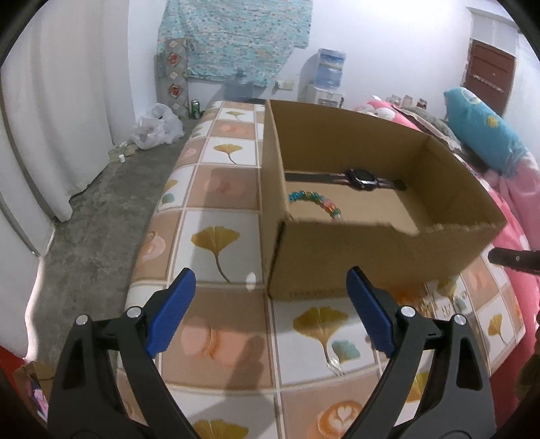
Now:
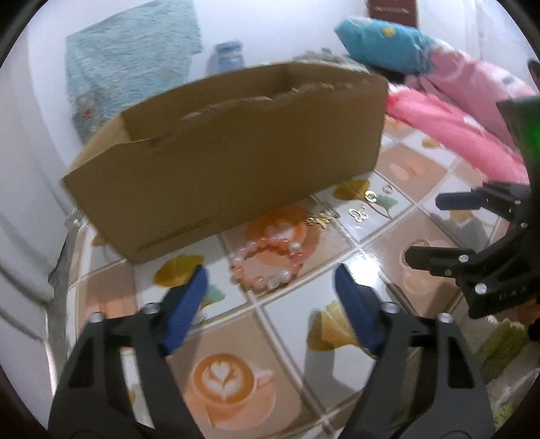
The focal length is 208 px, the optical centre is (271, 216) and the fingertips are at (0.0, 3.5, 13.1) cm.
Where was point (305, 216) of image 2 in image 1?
[420, 302]
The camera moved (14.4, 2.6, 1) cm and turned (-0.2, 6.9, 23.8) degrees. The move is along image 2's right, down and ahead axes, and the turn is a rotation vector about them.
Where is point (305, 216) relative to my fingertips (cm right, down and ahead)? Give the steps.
Match in image 1: (420, 302)
Lens distortion: too large to triangulate
Depth by eye ≈ 19.3 cm
Right of the camera = (x − centre x) × depth ÷ focal length = (305 − 271) × 19.3 ÷ 208 = 3.2 cm
Down from the camera = (y − centre y) × depth ÷ focal length = (216 − 216) × 19.3 ÷ 208 = 0.0 cm
Offset = (right, down, depth) − fingertips = (3.2, 0.0, 19.3) − (0.0, 3.5, 13.1) = (3.2, -3.5, 6.2) cm
Would closing now pinch that exact spot? no
